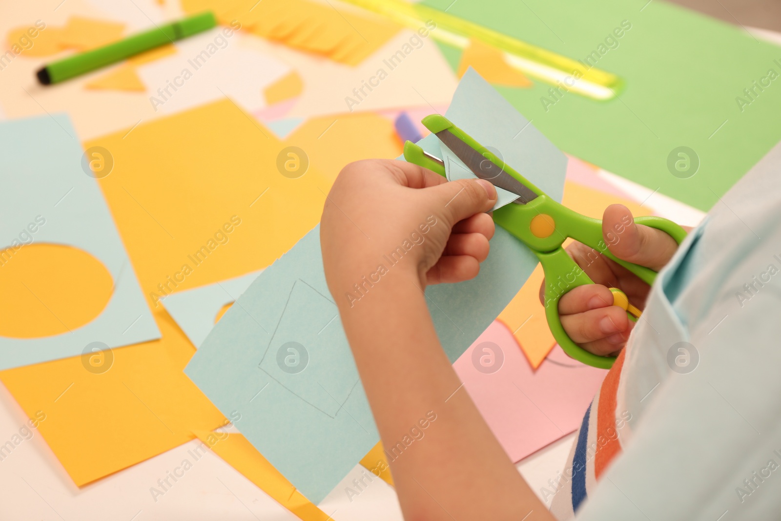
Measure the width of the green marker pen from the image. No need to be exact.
11 millimetres
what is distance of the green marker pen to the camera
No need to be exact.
504 millimetres
